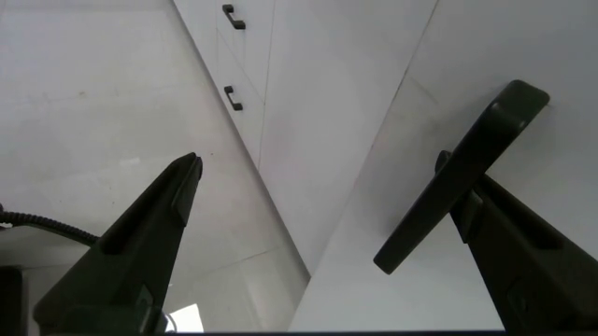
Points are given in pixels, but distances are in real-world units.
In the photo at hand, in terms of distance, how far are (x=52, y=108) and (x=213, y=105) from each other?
531 mm

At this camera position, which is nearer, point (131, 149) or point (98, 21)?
point (131, 149)

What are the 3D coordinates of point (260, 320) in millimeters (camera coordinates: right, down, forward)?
(-74, 336, 669)

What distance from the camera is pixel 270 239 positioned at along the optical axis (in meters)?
0.793

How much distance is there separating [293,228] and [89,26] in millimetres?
1342

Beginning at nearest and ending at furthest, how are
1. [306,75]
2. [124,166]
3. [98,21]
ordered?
[306,75] < [124,166] < [98,21]

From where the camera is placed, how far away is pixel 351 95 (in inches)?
15.55

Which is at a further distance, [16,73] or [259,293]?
[16,73]

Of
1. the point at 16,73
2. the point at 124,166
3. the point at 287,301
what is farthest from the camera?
the point at 16,73

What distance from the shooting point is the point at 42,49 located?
1.212 meters

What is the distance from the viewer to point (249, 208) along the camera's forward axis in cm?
84.6

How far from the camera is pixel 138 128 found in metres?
0.994

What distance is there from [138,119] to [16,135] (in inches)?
14.00

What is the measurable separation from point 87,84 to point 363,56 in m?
1.135

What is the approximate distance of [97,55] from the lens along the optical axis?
3.953 feet

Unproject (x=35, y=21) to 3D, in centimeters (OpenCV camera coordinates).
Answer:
(-113.6, -65.9, 133.2)

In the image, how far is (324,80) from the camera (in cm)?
45.0

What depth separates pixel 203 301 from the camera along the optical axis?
688 millimetres

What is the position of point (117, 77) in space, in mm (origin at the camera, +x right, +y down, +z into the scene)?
(-662, -348, 1133)

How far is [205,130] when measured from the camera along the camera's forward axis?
1.014 meters

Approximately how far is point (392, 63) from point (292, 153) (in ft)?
1.067

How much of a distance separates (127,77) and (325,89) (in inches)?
38.60

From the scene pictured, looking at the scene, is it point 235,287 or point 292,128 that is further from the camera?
point 235,287
